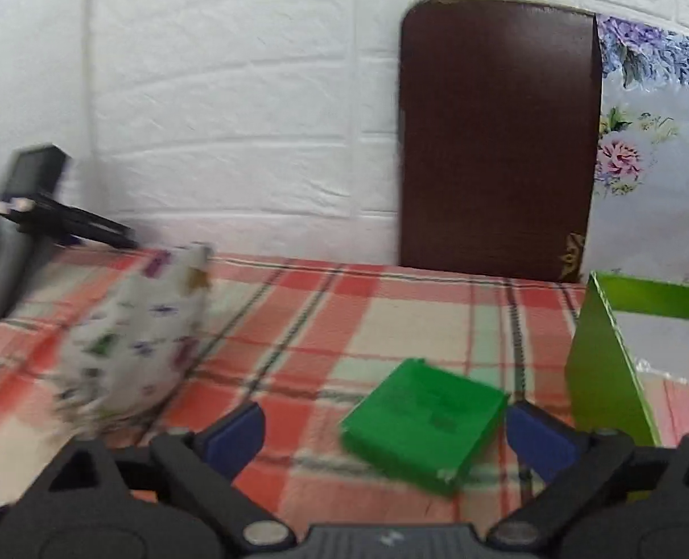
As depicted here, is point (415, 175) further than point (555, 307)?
Yes

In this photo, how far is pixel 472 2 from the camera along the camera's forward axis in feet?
0.935

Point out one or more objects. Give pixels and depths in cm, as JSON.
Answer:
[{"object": "flat green box", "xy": [425, 429], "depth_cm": 17.4}, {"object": "green open-topped box", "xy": [607, 372], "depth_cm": 15.4}, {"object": "brown board", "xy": [499, 140], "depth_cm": 32.3}]

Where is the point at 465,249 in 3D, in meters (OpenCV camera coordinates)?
(0.109, -0.028, 0.372)

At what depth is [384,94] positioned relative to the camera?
0.349 metres

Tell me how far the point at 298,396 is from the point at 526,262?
0.244m

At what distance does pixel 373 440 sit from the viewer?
173 millimetres

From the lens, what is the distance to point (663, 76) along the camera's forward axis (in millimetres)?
251

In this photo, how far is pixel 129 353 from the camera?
19.9 cm

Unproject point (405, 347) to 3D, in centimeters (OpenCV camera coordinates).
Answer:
(3.9, 4.4, 26.9)

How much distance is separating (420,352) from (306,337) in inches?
3.04

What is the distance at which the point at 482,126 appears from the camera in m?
0.324

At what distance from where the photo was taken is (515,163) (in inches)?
12.89

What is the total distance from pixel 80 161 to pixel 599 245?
22.99 inches

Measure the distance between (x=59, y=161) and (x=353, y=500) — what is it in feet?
1.359

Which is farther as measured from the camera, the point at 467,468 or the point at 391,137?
the point at 391,137

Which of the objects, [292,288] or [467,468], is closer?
[467,468]

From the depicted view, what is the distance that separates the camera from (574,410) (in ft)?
0.643
